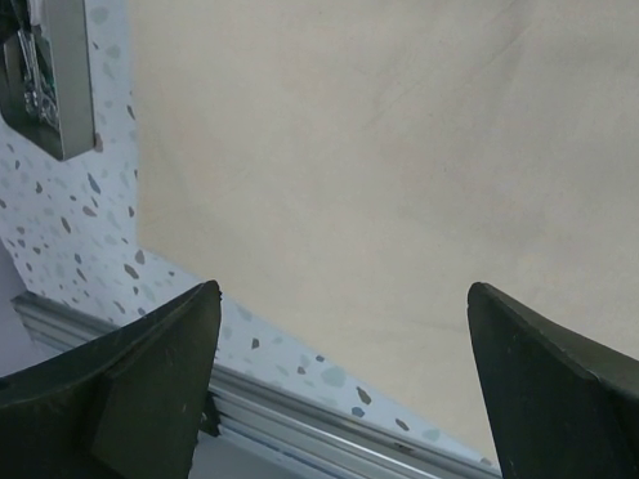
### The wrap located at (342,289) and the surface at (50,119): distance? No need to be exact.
291 mm

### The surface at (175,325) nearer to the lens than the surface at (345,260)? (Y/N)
Y

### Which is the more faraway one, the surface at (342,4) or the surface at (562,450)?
The surface at (342,4)

